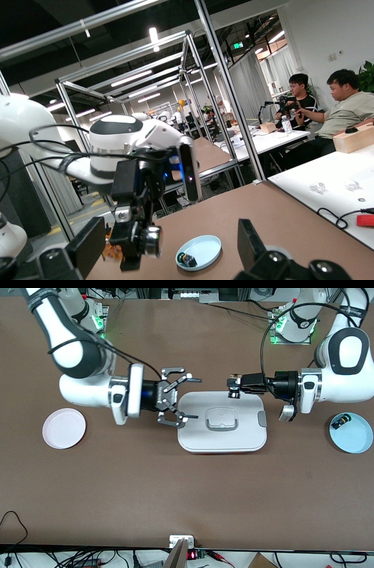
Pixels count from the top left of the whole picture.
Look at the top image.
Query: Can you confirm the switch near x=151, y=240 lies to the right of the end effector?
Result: No
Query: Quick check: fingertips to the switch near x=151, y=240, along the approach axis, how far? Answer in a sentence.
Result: The remaining forward travel before the fingers are even with the switch near x=151, y=240 is 149 millimeters.
